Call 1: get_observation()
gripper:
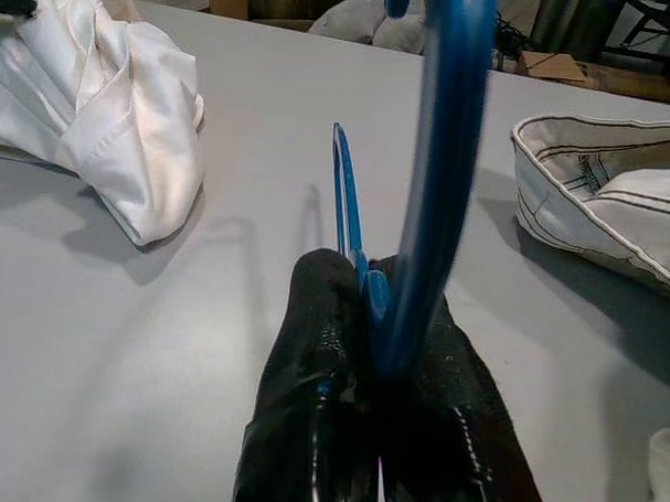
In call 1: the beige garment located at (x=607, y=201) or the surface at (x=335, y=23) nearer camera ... the beige garment located at (x=607, y=201)
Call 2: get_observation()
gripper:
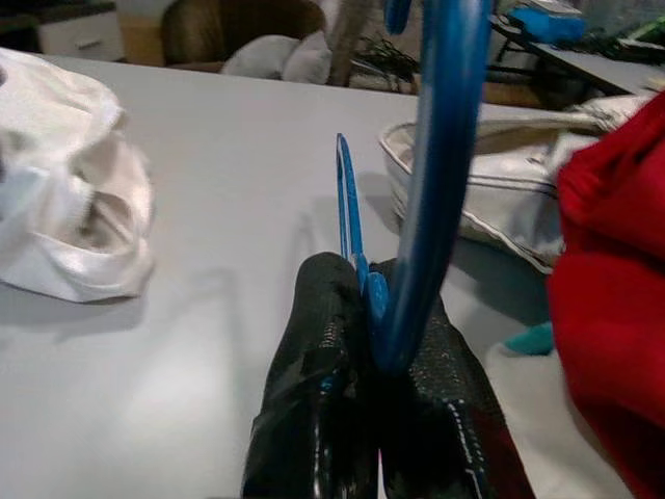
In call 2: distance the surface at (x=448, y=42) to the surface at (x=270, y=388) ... 2.0in
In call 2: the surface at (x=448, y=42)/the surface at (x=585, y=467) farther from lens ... the surface at (x=585, y=467)
